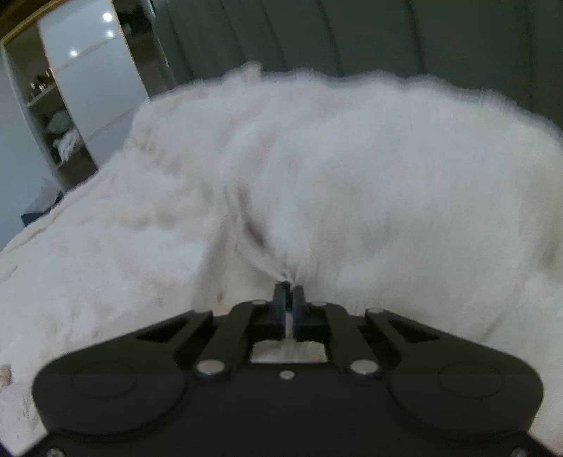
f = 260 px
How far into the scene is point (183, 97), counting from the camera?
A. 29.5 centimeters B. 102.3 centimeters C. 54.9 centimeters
C.
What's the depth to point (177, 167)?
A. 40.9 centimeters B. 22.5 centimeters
A.
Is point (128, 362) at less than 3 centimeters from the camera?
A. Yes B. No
B.
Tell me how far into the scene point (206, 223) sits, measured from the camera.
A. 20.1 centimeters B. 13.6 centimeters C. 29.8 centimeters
C.
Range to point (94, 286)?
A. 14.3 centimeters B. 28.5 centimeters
B.
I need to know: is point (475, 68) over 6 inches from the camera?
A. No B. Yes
B.
